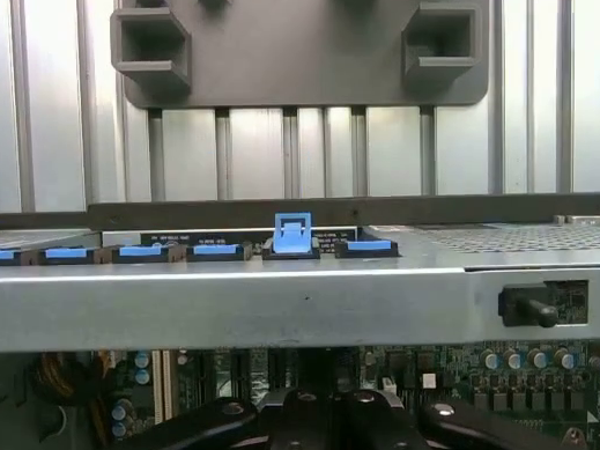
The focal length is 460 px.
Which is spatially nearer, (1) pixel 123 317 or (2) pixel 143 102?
(1) pixel 123 317

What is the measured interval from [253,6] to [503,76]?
14.9 cm

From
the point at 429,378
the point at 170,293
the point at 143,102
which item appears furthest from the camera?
the point at 143,102

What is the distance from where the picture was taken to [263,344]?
100mm

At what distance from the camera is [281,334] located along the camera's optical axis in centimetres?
10.0

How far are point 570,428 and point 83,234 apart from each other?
28.6cm

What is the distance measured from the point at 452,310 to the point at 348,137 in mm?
180

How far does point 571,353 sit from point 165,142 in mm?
257

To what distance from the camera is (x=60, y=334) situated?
10.0 cm

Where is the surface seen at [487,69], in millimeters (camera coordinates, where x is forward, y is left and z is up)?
(259, -107, 89)

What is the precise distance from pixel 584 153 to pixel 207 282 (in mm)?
253

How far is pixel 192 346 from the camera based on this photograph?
0.100 metres

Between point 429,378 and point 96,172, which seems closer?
point 429,378

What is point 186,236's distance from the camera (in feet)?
0.827

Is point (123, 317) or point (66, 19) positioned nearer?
point (123, 317)

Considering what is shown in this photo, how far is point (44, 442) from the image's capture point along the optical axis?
8.06 inches

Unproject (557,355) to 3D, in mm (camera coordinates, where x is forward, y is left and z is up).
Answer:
(248, -141, -71)

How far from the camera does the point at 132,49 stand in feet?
0.783

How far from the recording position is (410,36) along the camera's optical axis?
0.811 ft

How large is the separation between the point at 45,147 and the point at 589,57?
1.053ft

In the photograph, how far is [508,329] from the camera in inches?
3.95

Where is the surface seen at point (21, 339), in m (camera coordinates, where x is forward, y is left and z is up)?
(0.100, 0.062, -0.026)

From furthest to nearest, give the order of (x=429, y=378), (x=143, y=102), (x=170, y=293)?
(x=143, y=102), (x=429, y=378), (x=170, y=293)
